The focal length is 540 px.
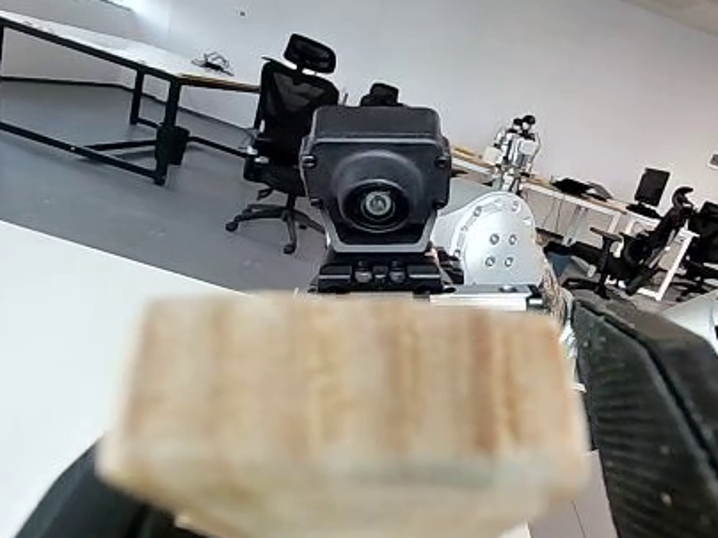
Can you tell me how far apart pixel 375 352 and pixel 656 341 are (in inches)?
1.55

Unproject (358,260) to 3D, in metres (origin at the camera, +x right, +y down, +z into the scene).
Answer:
(0.000, -0.003, 0.199)

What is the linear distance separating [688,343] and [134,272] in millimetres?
671

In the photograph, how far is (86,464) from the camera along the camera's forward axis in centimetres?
6.9

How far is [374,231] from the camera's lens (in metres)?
0.191

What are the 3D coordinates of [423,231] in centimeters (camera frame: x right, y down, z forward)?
(2.4, -1.3, 19.2)

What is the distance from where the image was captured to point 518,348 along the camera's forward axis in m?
0.062

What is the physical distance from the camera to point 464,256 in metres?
0.292

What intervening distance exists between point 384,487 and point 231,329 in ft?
0.077

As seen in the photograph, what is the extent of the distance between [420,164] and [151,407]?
0.137 m

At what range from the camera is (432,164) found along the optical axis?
0.177 metres

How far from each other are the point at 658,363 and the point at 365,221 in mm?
131

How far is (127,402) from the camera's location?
0.056 metres

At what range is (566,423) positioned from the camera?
5.8 centimetres

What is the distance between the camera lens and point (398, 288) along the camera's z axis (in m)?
0.193

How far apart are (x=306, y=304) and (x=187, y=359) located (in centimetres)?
1.3

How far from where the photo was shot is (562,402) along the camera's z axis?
0.059m

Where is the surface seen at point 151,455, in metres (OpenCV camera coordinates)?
(-0.019, 0.018, 0.053)
